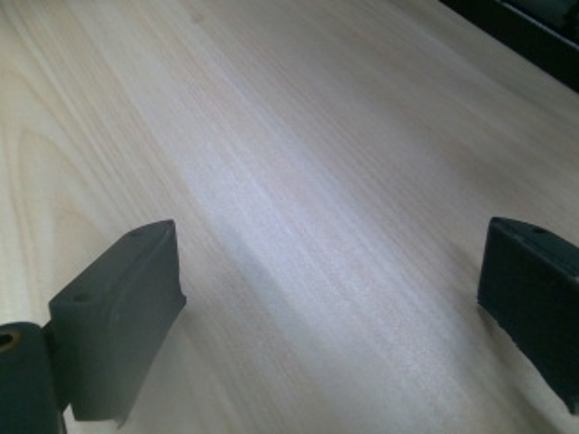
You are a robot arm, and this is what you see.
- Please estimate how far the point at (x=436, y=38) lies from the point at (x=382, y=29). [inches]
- 0.8 in
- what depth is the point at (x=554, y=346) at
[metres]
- 0.067 m
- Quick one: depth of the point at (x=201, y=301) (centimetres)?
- 10.8 cm
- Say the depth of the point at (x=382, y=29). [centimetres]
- 15.5 cm
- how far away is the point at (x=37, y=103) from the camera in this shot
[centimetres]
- 15.3 cm
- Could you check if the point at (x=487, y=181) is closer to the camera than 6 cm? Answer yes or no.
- no
